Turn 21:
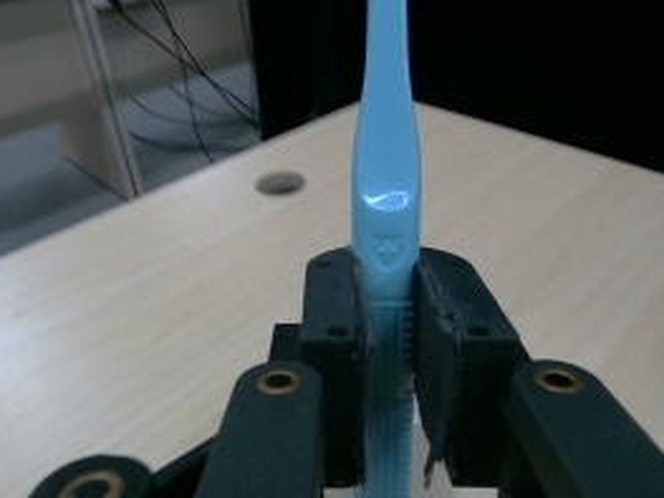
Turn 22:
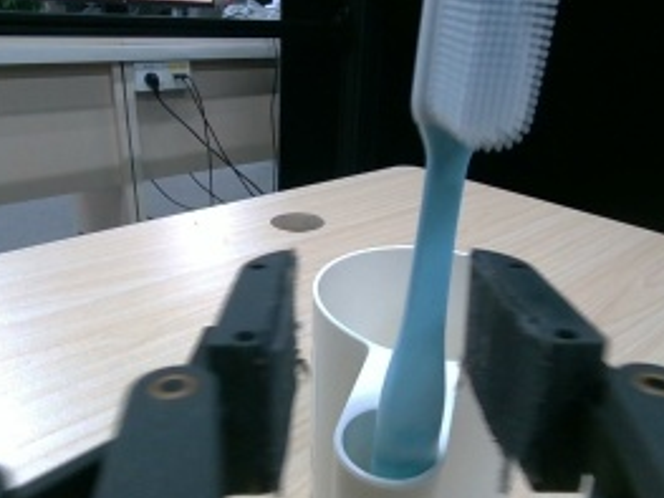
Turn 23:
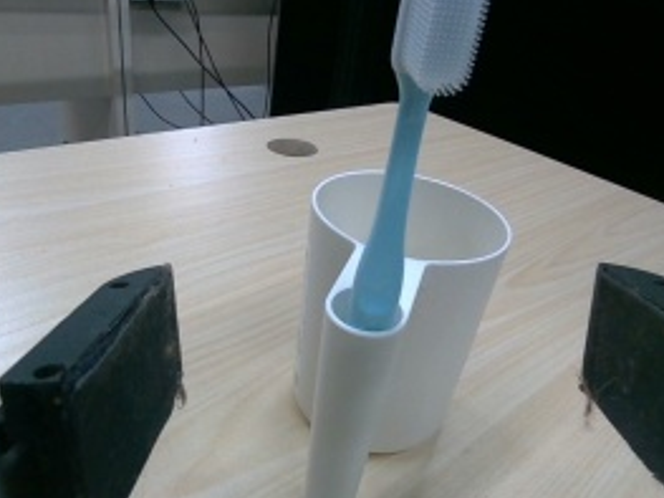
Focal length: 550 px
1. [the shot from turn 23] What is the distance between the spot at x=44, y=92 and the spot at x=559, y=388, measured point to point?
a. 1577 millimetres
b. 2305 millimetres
a. 1577 millimetres
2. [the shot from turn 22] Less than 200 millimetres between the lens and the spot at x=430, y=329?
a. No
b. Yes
b. Yes
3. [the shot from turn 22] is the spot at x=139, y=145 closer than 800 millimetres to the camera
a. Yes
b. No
b. No
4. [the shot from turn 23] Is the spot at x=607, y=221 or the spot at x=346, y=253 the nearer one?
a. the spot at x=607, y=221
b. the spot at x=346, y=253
b. the spot at x=346, y=253
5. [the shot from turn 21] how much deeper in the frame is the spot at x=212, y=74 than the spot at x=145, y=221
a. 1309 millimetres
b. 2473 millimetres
a. 1309 millimetres
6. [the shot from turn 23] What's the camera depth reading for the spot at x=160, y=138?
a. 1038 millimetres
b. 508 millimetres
b. 508 millimetres
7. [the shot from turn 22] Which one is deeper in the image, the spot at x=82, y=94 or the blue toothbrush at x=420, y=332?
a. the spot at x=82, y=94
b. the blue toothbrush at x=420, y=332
a. the spot at x=82, y=94
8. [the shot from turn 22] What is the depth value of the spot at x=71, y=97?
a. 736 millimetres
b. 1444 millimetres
b. 1444 millimetres
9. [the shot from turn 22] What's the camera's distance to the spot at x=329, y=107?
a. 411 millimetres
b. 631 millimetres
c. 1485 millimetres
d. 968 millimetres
c. 1485 millimetres
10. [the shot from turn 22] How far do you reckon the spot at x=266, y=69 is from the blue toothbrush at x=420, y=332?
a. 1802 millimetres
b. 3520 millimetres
a. 1802 millimetres
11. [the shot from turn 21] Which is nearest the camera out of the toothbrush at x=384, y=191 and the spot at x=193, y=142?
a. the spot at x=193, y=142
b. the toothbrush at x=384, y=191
b. the toothbrush at x=384, y=191
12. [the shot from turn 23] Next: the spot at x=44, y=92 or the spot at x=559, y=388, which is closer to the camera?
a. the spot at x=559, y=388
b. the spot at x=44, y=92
a. the spot at x=559, y=388
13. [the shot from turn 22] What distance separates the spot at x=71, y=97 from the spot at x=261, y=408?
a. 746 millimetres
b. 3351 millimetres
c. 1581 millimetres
c. 1581 millimetres
